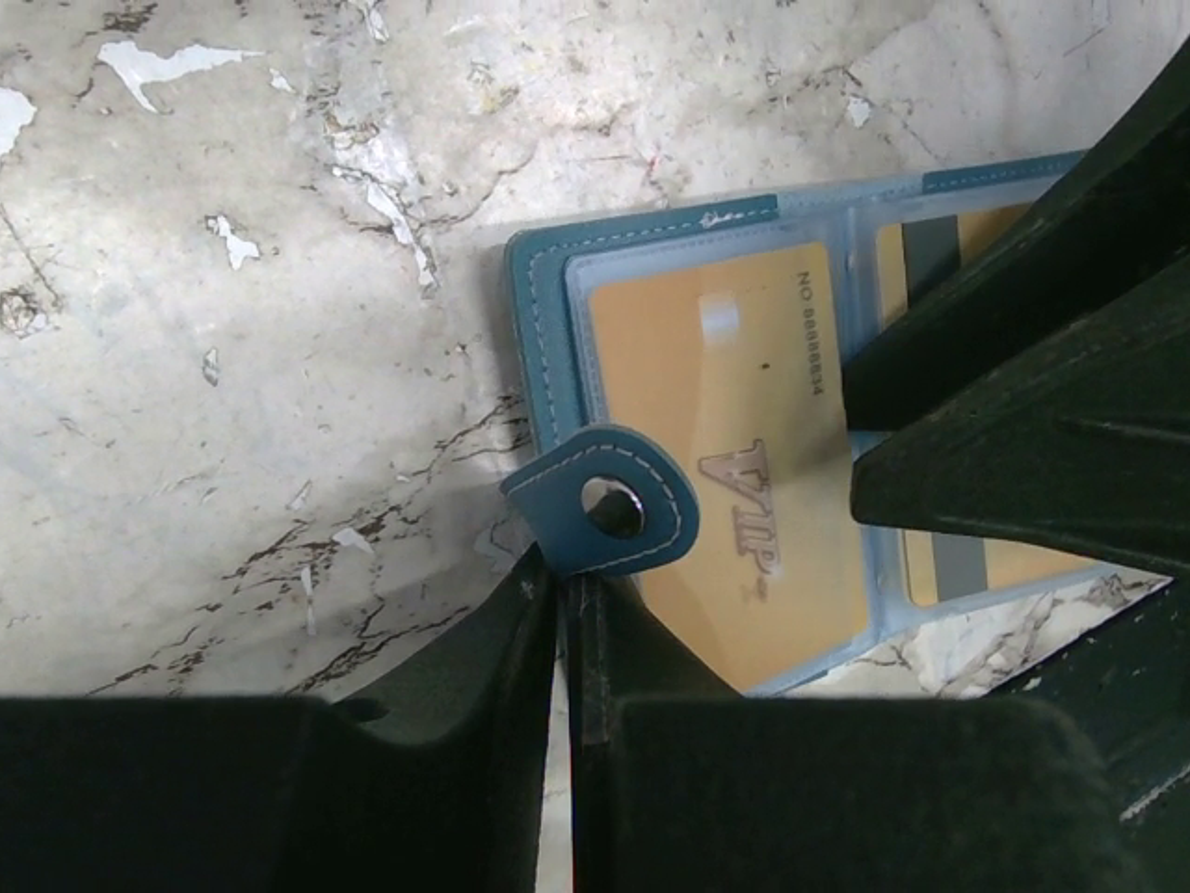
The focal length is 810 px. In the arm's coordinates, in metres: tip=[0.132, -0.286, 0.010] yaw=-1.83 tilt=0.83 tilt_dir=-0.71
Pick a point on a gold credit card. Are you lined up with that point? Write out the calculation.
Gold credit card: pixel (956, 566)
Going straight down, the gripper lands at: (557, 551)
Gap right in the picture: about 0.096 m
Gap up in the picture: about -0.013 m
Picture right, in the arm's axes = (cos(yaw), sin(yaw)) = (cos(-1.83), sin(-1.83)) = (-0.256, -0.967)
Picture up, in the arm's axes = (-sin(yaw), cos(yaw)) = (0.967, -0.256)
Move = gap right * picture right + gap up * picture up = 0.096 * (-0.256, -0.967) + (-0.013) * (0.967, -0.256) = (-0.037, -0.090) m
Target = tip + move = (0.132, -0.286) + (-0.037, -0.090) = (0.095, -0.376) m
Distance to move = sqrt((-0.037)^2 + (-0.090)^2) = 0.097 m
Lined up (within 0.02 m)? 0.097 >= 0.02, so no
